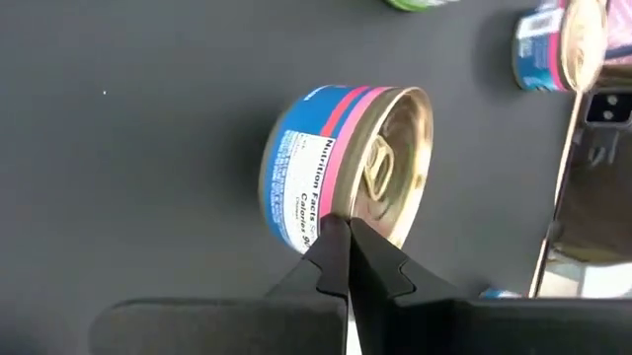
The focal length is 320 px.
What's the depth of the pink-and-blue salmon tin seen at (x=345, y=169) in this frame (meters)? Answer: approx. 0.112 meters
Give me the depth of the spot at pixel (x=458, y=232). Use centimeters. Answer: approx. 29.2 centimeters
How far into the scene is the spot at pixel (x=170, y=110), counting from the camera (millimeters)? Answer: approx. 152 millimeters
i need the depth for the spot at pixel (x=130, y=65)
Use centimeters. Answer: approx. 14.1 centimeters
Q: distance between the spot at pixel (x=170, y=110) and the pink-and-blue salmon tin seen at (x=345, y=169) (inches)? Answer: approx. 3.7 inches
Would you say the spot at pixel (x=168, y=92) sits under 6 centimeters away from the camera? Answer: no
